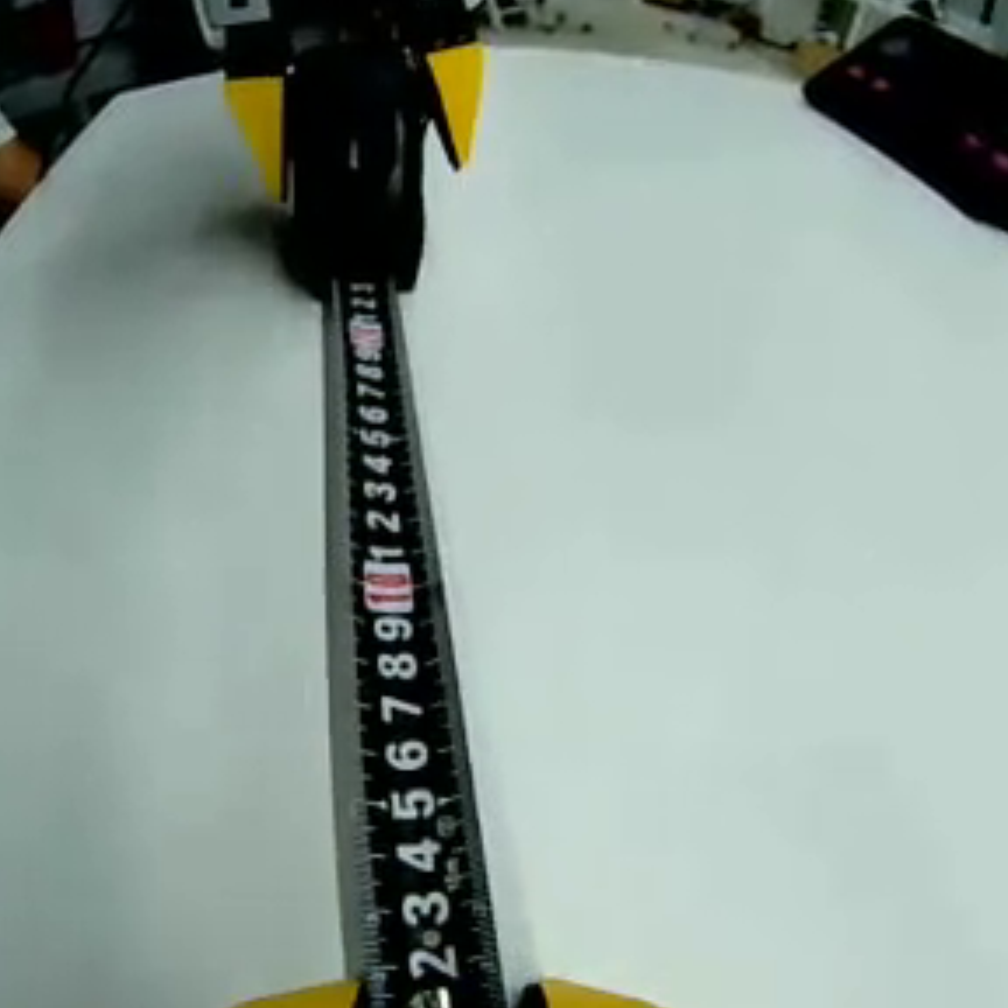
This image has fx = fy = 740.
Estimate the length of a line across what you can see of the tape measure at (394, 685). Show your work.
Real size ≈ 2.5 cm
Endpoints: (336, 695), (454, 676)
Size in the image = √((454 − 336)² + (695 − 676)²) = 120 px
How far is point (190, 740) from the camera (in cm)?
15.4
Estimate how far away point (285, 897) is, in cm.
13.6
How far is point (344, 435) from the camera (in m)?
0.195
